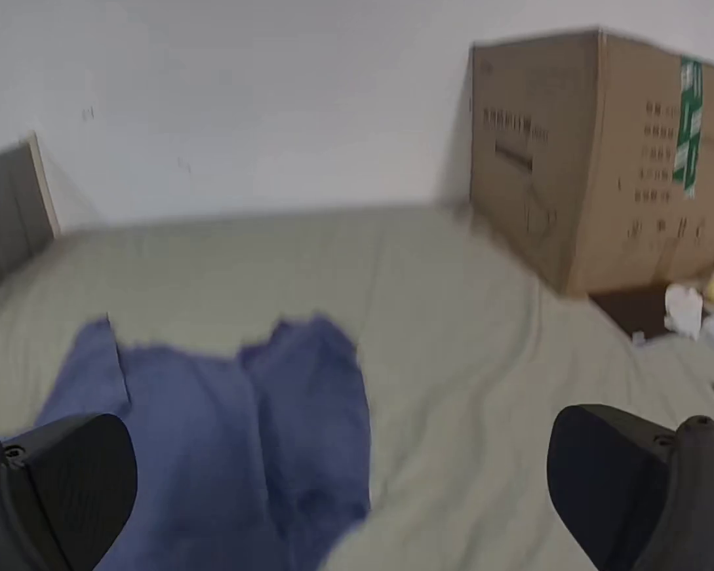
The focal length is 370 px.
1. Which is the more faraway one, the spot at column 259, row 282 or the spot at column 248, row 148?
The spot at column 248, row 148.
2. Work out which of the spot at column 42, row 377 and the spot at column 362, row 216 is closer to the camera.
The spot at column 42, row 377.
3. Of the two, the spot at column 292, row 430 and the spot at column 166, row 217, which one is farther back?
The spot at column 166, row 217.
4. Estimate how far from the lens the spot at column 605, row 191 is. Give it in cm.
About 56.2 cm.
